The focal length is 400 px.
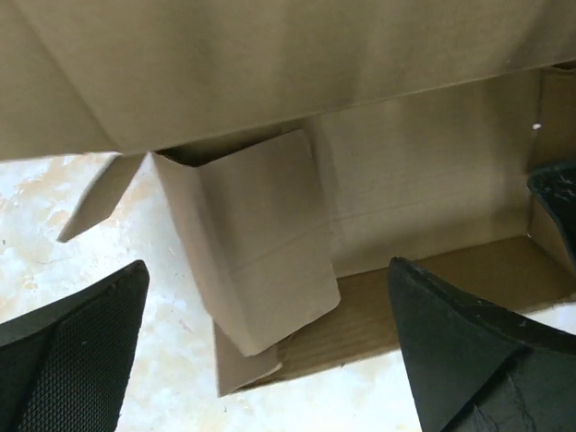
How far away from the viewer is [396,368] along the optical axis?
0.24m

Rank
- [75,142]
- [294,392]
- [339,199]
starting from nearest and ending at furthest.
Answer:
[75,142] < [339,199] < [294,392]

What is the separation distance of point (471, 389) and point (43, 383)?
91 mm

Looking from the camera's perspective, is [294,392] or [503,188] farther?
[294,392]

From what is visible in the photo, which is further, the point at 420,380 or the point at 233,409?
the point at 233,409

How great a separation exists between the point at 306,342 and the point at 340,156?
0.09 m

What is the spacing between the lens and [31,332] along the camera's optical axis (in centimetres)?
7.8

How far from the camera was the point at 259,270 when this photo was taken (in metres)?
0.16

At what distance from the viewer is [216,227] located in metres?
0.15

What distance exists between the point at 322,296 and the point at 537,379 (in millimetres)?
120

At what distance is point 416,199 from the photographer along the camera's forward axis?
0.20 m

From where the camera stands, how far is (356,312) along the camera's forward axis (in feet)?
0.63

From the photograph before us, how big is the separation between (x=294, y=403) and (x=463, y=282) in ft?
0.42

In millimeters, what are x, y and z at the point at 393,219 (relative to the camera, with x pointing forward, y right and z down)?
(205, 53, 2)

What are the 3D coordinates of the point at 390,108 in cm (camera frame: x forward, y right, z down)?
(18.2, 4.6, -4.9)

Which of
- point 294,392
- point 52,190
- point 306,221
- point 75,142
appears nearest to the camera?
point 75,142

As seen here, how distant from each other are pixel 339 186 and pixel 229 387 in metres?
0.10

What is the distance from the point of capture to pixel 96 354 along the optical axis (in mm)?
101

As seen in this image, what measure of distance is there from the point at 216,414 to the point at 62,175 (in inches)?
6.70

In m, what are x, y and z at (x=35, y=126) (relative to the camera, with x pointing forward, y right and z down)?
(0.103, -0.068, -0.024)

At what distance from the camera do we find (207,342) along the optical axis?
0.24m

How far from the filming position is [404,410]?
0.25m

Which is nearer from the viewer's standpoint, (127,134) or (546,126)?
(127,134)
